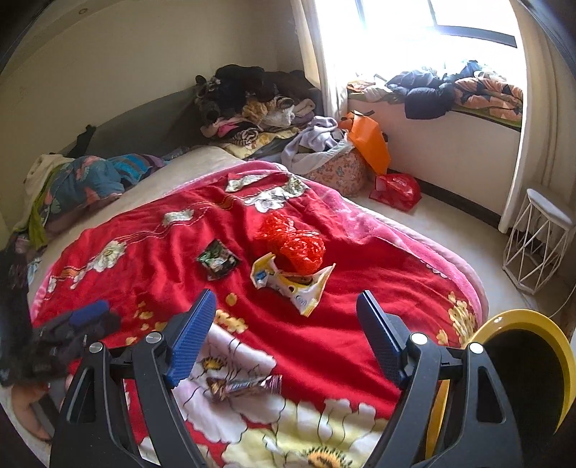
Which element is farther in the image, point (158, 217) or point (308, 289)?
point (158, 217)

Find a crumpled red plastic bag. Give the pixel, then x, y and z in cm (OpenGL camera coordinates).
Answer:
[291, 241], at (0.6, -0.6, -28.4)

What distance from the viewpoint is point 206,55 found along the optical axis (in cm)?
167.6

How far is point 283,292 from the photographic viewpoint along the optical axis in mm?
279

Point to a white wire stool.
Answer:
[540, 237]

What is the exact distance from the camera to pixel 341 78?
57.82 inches

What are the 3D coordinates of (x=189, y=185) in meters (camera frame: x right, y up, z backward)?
(-0.355, 0.188, -0.740)

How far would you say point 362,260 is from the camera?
0.31m

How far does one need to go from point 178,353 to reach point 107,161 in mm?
1549

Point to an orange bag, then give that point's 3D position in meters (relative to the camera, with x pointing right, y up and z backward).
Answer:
(367, 140), at (0.531, 0.634, -1.300)

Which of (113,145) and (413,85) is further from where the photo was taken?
(113,145)

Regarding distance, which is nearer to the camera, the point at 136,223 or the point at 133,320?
the point at 133,320

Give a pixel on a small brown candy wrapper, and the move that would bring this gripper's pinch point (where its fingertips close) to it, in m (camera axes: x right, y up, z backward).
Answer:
[241,387], offset (-0.045, -0.109, -0.044)

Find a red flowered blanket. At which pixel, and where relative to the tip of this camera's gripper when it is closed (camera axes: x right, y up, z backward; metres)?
[360, 273], offset (0.102, -0.016, -0.168)

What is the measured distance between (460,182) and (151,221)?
1.68 metres

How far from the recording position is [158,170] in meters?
1.36

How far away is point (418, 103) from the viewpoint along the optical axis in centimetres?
104.5

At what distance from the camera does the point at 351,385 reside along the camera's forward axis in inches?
6.89

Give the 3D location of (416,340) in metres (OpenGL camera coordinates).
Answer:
(0.052, -0.042, -0.070)

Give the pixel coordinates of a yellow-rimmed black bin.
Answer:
[521,381]

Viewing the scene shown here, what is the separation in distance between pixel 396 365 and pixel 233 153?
167.1 cm

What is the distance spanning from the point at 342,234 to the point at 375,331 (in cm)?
25.5

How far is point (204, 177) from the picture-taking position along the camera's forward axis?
765 millimetres
